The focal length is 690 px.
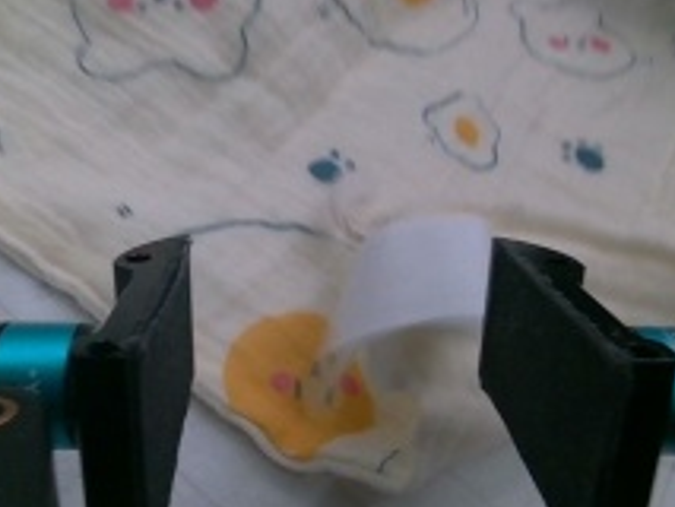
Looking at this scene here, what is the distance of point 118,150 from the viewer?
182mm

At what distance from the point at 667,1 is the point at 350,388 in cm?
28.2

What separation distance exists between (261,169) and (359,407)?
0.248ft

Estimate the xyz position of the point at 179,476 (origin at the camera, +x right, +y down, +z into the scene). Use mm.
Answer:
(-31, 44, 133)

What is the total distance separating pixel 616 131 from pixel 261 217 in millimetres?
142

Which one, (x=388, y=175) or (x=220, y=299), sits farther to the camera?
(x=388, y=175)

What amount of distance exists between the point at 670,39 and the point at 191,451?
10.97 inches

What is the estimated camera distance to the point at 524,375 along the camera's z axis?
0.093 meters

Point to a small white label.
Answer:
(416,274)

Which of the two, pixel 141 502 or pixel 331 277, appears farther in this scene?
pixel 331 277

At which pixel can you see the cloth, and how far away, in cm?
(267, 55), 22.6 cm

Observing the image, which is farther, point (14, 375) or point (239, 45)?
point (239, 45)

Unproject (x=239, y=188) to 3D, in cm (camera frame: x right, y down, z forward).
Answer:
(-2.7, -1.8, 18.5)

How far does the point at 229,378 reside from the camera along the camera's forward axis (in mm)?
149

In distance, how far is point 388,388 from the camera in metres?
0.151

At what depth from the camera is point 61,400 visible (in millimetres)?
71

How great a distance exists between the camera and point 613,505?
7.4cm

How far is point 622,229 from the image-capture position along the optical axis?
0.219 metres

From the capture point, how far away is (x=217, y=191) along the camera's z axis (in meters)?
0.182
